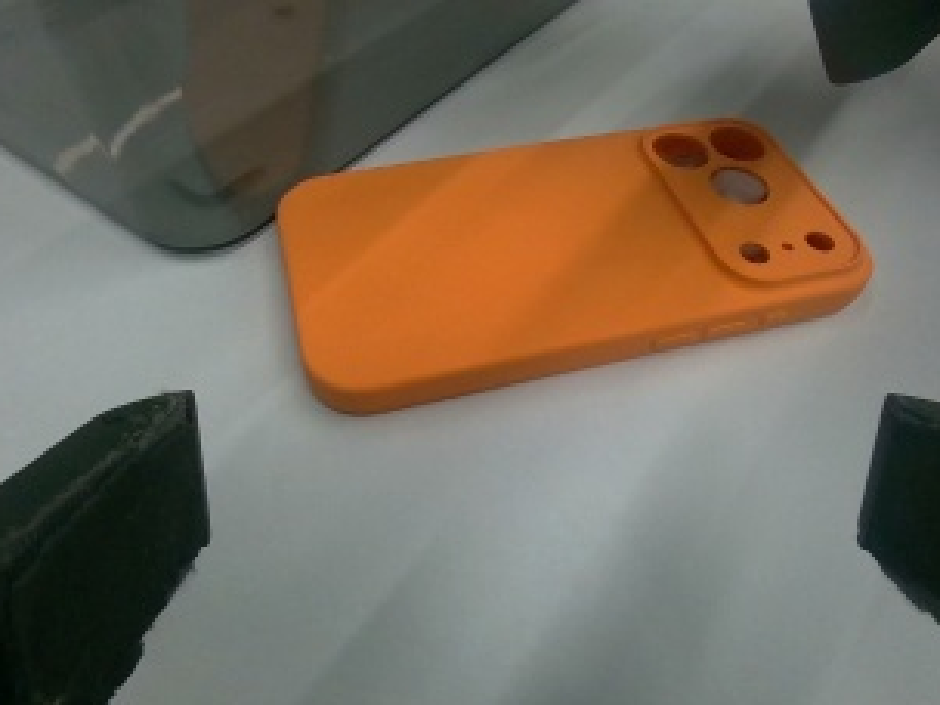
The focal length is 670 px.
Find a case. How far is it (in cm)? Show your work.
Position in the image: (561, 261)
Edge pixels: (293, 306), (826, 200)
Apparent size = √((826 - 293)² + (306 - 200)²) = 543 px
Physical size ≈ 15.0 cm
Distance = focal length · physical size / apparent size = 670 · 15.0 / 543 = 18.5 cm
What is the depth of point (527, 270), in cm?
17.2
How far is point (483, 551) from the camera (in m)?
0.14
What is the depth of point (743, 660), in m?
0.13
